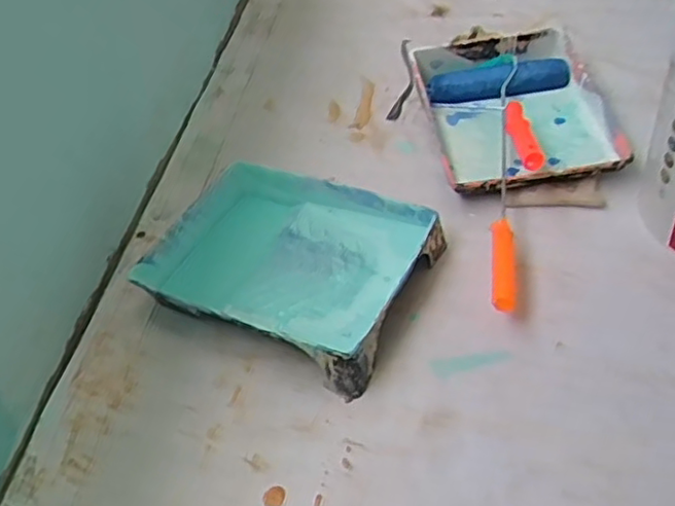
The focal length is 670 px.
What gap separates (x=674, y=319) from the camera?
0.782 meters

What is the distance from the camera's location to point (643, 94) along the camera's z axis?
103.5cm

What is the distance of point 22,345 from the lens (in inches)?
31.39

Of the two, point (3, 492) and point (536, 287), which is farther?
point (536, 287)

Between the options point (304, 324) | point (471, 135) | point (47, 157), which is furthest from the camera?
point (471, 135)

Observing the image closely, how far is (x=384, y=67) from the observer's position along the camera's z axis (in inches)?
47.89

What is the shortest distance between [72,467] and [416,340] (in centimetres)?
42.0

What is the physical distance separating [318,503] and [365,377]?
14.9 cm

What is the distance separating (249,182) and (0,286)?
14.41 inches

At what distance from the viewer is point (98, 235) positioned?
3.127ft

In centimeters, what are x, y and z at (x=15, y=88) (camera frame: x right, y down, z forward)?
(-41.9, -21.4, 87.2)

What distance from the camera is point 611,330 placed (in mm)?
787

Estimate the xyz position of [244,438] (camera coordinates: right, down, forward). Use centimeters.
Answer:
(-10.6, 21.1, 76.0)

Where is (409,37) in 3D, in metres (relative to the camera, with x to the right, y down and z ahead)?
(0.133, -0.401, 1.246)

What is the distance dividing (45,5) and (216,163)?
1.092ft

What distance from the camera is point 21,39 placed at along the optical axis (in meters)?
0.888

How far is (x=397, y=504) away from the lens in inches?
26.72

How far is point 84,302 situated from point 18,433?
19.5 cm

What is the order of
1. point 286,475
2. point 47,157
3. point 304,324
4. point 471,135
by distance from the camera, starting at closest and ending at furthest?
point 286,475, point 304,324, point 47,157, point 471,135

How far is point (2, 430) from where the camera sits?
2.437 ft

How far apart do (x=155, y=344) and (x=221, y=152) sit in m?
0.395

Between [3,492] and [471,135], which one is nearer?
[3,492]

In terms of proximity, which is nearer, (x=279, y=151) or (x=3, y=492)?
(x=3, y=492)
